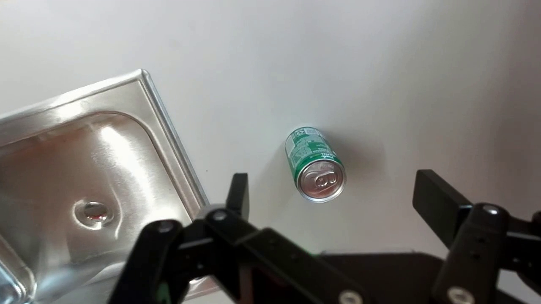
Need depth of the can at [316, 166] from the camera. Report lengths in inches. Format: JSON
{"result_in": 13.0}

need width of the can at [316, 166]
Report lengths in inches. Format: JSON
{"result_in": 2.1}

